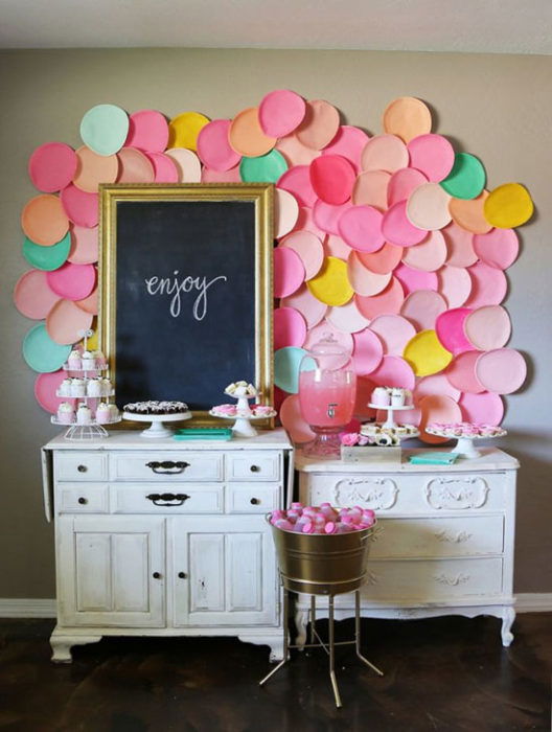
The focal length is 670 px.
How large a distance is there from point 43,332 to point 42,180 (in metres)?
0.68

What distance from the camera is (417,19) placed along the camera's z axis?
2727 mm

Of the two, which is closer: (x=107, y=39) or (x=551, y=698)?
(x=551, y=698)

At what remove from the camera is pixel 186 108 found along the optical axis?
119 inches

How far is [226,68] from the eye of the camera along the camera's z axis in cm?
302

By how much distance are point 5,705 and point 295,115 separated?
2.61m

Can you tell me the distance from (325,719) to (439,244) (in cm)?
199

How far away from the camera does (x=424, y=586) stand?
2.75 meters

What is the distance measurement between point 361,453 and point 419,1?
1766mm

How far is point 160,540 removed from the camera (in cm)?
267

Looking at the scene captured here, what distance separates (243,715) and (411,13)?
2.71 metres

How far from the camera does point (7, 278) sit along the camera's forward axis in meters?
3.06

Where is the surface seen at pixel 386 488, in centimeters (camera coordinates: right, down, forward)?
(45, 50, 273)

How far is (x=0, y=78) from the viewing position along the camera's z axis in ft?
9.91

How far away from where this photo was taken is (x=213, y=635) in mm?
2688

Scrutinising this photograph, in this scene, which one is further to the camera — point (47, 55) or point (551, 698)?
point (47, 55)

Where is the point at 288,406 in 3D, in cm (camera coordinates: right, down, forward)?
(5, 18, 306)

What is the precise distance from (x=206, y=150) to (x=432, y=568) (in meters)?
2.03

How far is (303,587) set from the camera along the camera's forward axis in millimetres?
2473

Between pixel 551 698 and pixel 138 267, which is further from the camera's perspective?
pixel 138 267

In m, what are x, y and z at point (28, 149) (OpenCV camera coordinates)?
(-1.11, -0.97, 3.03)
